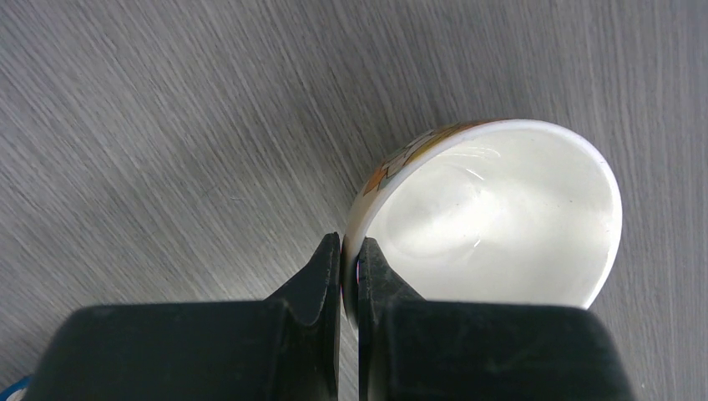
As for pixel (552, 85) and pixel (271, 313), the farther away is pixel (552, 85).
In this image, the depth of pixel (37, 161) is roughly 15.1 cm.
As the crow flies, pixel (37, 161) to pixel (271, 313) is 17.4 cm.
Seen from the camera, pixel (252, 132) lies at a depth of 16.4 cm.
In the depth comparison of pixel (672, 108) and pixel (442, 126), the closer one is pixel (442, 126).
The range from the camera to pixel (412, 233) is 18.1 cm.
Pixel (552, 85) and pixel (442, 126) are 6.8 cm apart.
